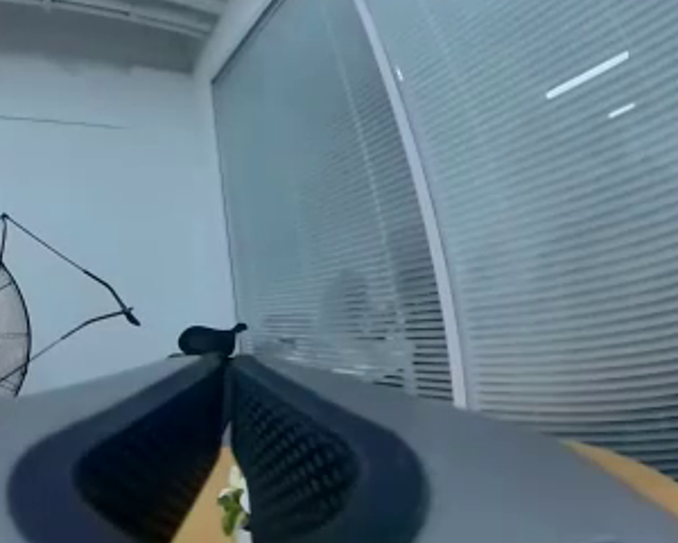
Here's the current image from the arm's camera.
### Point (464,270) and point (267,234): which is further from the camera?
point (267,234)

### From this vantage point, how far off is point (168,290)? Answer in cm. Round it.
156 cm

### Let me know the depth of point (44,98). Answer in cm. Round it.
121 cm

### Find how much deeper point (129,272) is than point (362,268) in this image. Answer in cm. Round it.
35 cm

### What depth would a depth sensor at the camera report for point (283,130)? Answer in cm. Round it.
129 cm

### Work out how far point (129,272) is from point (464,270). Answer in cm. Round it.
142 cm

